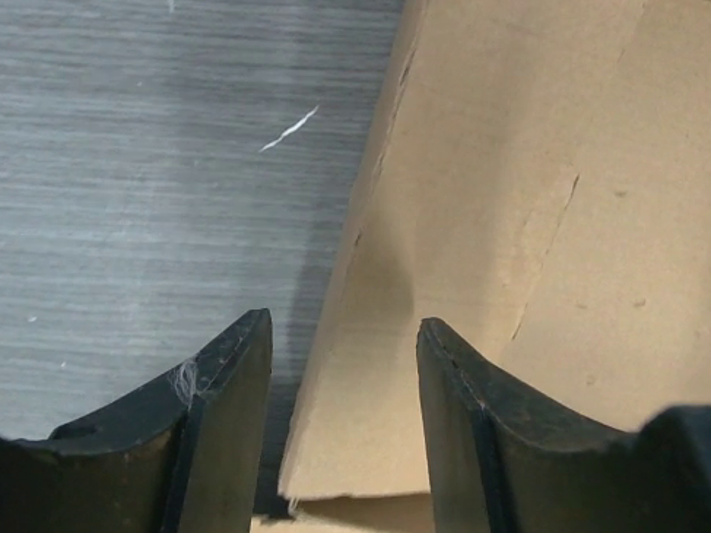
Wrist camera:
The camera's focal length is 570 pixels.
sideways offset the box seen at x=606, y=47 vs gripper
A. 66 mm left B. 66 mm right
B

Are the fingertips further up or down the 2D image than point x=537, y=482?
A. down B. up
B

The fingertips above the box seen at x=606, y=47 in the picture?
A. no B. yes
A

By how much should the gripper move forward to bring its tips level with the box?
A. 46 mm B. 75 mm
A

